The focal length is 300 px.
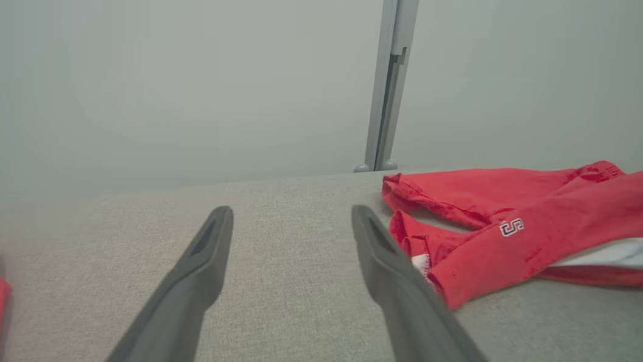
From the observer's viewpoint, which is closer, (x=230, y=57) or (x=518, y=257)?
(x=518, y=257)

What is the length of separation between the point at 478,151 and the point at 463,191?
0.534 metres

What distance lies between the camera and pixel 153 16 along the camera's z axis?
0.482 metres

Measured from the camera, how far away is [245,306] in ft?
0.673

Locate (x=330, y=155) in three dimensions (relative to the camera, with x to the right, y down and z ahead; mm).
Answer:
(19, -59, 696)

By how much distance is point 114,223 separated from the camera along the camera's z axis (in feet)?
0.938

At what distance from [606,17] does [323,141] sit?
0.697 m

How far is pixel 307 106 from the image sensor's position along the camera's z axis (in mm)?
629

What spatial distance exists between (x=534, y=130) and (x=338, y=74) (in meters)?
0.552

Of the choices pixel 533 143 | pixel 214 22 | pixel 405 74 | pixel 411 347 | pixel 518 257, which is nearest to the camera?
pixel 411 347

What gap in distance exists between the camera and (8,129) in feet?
1.586

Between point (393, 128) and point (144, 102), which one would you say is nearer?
point (144, 102)

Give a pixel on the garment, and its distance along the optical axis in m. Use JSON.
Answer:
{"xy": [547, 222], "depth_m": 0.238}

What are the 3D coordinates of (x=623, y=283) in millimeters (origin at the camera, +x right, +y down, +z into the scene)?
(228, 77, 228)

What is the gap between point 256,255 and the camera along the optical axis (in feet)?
0.822

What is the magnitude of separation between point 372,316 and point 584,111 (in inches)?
36.28

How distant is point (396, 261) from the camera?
8.0 centimetres

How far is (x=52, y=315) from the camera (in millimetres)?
186
